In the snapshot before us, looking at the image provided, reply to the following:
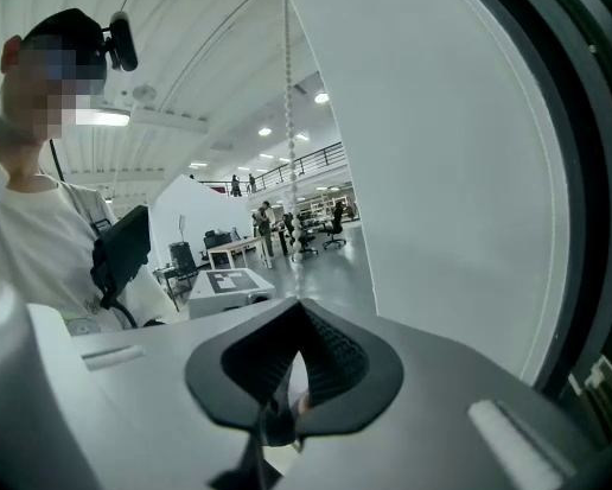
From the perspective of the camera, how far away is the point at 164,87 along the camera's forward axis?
99.2 cm

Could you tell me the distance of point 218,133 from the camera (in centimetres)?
182.2

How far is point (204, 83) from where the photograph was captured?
1156mm

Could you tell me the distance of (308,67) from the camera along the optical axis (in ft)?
3.542

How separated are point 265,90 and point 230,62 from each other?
0.422 meters

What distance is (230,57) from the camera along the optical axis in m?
0.948

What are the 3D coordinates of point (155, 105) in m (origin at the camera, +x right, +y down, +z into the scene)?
(-1.567, -1.368, 1.157)

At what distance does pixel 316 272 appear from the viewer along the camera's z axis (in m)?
2.836

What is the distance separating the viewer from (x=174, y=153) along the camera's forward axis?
2226 millimetres

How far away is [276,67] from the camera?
1.140 meters

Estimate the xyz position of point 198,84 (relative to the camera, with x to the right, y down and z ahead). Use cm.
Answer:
(-104.9, -149.0, 114.0)

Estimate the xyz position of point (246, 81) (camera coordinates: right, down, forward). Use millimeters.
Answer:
(-616, -1620, 1297)

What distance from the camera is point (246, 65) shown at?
3.580 ft
